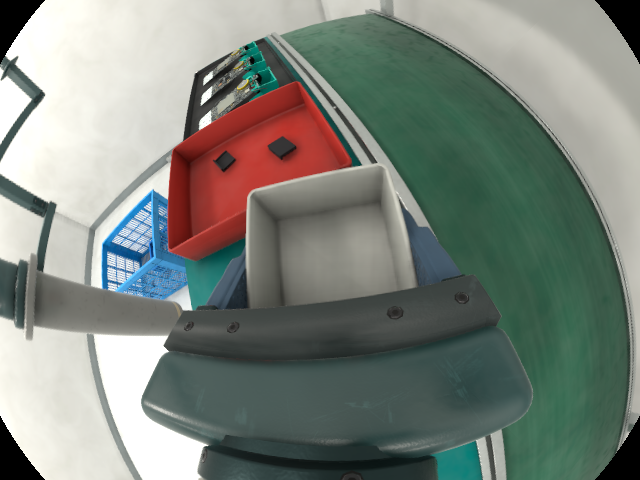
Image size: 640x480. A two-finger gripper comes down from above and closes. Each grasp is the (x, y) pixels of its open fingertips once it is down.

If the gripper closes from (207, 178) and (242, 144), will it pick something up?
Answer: Yes

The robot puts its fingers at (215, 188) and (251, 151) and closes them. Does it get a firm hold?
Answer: No

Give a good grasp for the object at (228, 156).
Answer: [[212, 174], [237, 150]]

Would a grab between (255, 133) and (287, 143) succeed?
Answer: No

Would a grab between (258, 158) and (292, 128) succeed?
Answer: No

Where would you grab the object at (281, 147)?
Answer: [[267, 160], [297, 137]]

